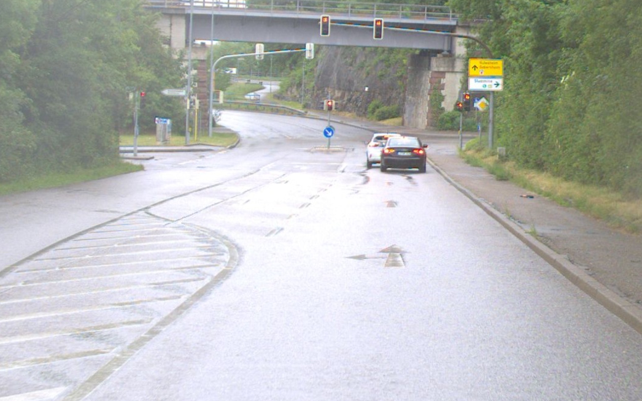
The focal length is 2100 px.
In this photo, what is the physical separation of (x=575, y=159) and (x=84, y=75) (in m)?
15.9

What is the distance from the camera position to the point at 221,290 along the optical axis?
20400mm

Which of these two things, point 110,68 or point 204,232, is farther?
point 110,68

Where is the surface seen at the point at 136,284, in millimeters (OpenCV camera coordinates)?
(-1841, 833, 21128)

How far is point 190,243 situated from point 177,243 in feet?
0.61

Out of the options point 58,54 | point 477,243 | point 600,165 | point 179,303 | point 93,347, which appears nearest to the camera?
point 93,347

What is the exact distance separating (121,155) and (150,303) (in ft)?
187

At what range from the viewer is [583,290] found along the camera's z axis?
20.9 metres

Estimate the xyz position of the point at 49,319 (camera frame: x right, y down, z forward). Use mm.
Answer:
(-2206, 963, 17251)

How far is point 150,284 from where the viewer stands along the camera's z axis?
832 inches

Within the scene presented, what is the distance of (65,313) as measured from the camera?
701 inches

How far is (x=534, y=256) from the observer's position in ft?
87.2

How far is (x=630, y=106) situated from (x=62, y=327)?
35.4 meters

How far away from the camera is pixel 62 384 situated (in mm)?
12947

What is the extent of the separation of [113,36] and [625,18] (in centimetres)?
2405

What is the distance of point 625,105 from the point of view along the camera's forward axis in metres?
50.9

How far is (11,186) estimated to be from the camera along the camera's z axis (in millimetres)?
48952

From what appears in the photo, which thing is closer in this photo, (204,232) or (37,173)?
(204,232)

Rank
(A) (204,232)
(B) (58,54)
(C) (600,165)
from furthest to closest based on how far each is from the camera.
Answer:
(B) (58,54), (C) (600,165), (A) (204,232)

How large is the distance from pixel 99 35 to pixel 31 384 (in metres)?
54.3

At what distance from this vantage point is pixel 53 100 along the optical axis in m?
65.3

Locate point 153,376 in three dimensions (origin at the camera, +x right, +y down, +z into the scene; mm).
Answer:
(-1068, 1111, 13465)

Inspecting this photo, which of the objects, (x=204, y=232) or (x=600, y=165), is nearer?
(x=204, y=232)
